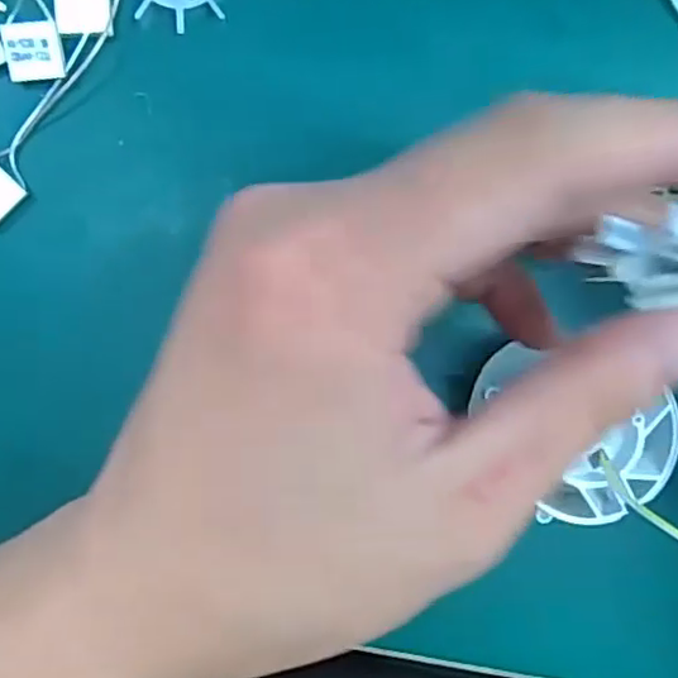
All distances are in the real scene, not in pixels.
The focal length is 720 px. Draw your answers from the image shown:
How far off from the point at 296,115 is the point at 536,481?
140 millimetres

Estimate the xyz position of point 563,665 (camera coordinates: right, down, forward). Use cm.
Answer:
(7.3, 10.6, 23.7)

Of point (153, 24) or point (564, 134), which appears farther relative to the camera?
point (153, 24)

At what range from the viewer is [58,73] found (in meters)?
0.204

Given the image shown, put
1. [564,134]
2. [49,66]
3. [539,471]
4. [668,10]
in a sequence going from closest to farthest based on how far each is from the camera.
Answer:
[564,134], [539,471], [49,66], [668,10]

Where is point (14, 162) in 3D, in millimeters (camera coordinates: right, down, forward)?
(-95, -52, 208)

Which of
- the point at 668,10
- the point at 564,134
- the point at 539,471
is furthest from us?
the point at 668,10

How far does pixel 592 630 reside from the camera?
240 mm

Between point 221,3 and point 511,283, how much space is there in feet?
0.393

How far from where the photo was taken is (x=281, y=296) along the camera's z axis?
0.359 feet

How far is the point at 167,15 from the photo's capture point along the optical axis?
0.678 feet

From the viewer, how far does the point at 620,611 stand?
0.797ft

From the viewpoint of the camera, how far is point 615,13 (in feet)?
0.730

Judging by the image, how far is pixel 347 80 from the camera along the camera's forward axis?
22.1 cm

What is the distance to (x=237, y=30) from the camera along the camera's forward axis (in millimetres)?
211

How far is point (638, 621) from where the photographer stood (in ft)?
0.805

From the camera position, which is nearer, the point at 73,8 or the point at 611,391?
the point at 611,391

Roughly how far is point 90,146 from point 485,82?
4.86 inches

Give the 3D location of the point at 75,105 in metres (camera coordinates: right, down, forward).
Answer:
(-0.078, -0.069, 0.208)

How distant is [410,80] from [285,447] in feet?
0.484

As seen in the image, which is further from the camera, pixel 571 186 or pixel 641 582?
pixel 641 582

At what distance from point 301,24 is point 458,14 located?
4.9cm

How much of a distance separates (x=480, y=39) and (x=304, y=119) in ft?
0.199
